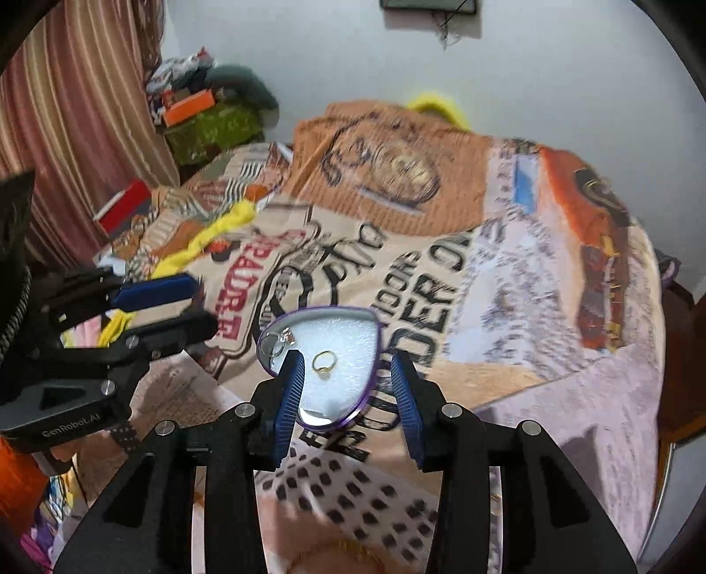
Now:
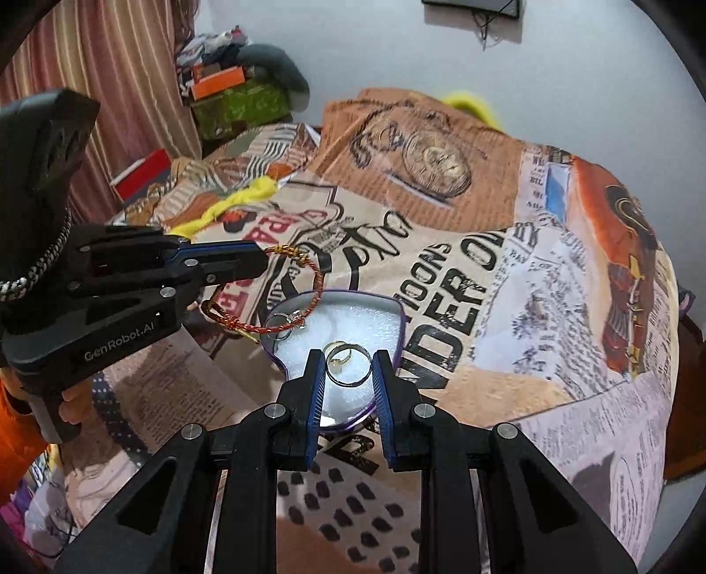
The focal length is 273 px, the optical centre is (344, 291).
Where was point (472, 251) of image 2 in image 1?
[441, 255]
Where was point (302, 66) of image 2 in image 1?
[269, 83]
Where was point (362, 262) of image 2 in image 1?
[340, 278]
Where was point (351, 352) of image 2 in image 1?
[336, 360]
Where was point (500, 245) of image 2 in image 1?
[466, 246]
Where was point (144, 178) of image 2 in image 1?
[126, 210]
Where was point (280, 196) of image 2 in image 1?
[260, 220]
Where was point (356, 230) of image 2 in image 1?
[333, 247]
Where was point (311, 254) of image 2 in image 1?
[294, 275]
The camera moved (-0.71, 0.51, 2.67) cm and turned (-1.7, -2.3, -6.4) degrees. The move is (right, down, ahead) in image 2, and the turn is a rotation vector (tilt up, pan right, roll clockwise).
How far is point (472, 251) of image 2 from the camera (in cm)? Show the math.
Match in image 1: (441, 255)
Lens distortion: too large to triangulate
Estimated depth ≈ 23.9 cm
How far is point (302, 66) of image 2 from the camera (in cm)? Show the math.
Match in image 1: (269, 83)
Lens distortion: too large to triangulate
Estimated depth ≈ 113.0 cm
